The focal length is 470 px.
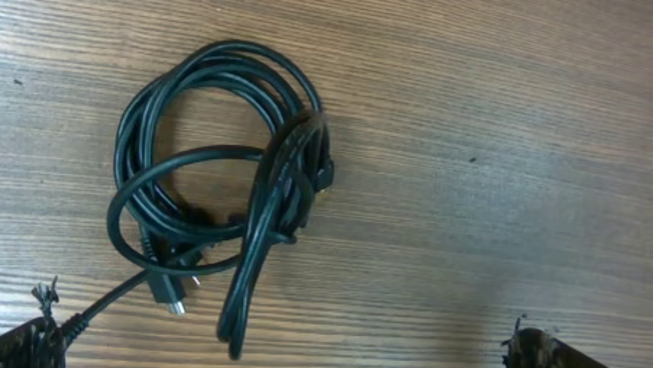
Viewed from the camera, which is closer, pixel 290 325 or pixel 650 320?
pixel 290 325

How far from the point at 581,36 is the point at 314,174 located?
0.21m

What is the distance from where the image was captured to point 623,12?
333mm

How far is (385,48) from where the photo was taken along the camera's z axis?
0.962 ft

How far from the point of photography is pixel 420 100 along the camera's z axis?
0.31 metres

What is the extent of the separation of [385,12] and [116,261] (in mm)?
223

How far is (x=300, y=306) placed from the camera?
31.7cm

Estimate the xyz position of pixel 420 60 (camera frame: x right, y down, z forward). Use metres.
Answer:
(0.059, -0.078, 0.301)

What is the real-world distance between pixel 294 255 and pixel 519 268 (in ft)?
0.56

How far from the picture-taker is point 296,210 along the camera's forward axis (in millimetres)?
276

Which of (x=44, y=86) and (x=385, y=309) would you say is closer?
(x=44, y=86)

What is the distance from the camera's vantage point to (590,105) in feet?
1.12

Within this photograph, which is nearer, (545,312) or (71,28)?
(71,28)

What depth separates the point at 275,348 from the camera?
1.047 ft

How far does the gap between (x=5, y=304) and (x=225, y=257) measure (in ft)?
0.43

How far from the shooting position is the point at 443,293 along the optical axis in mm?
345

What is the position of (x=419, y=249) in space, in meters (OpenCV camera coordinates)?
(0.064, 0.046, 0.332)

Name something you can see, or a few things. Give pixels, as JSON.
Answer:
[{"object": "black cables", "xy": [217, 136]}]
